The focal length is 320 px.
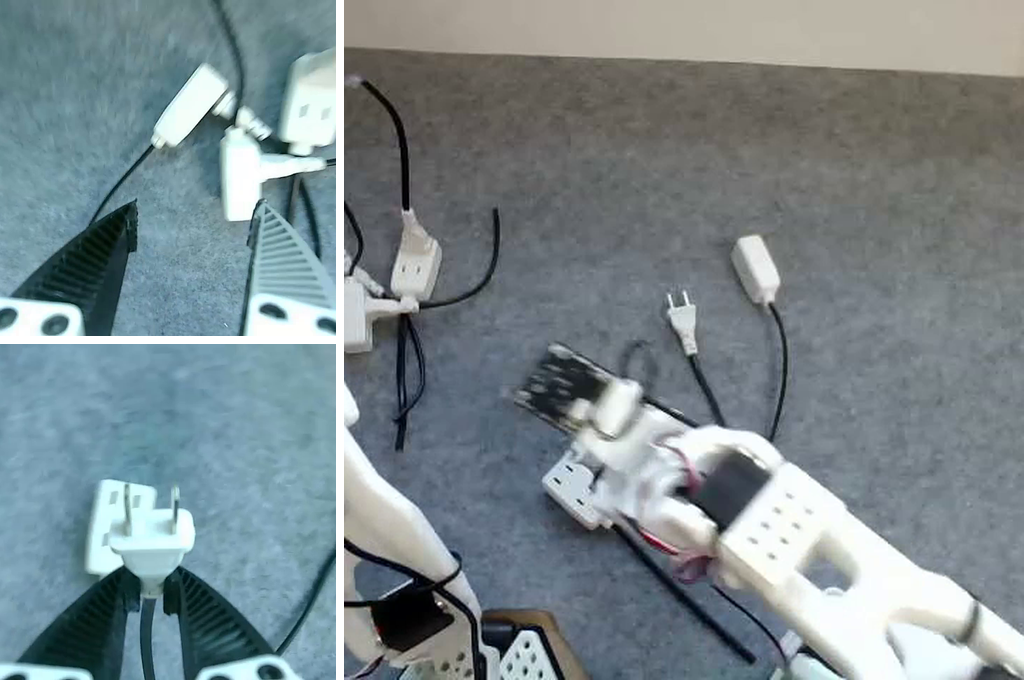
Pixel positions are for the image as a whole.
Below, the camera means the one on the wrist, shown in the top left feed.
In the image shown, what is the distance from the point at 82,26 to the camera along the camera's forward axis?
0.744 feet

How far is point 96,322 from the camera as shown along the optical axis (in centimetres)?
8.4

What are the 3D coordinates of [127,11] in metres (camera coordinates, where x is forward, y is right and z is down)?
(0.220, -0.029, -0.109)

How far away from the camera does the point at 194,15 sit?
0.702ft

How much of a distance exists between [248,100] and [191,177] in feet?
0.218

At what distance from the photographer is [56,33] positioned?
23.1 centimetres

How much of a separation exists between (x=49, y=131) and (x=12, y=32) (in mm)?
79

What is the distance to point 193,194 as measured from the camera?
236 millimetres

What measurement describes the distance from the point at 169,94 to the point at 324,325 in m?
0.180

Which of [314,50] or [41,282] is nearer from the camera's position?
[41,282]

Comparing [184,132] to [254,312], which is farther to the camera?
[184,132]

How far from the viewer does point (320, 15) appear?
0.203m

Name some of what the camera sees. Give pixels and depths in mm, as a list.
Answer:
- oblong block (239, 174): 192 mm

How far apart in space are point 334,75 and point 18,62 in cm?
21.7

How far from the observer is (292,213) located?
0.223 meters

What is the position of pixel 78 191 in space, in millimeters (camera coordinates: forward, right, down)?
(252, -72, 19)

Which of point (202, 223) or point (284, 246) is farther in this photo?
point (202, 223)

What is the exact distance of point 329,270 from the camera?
230mm
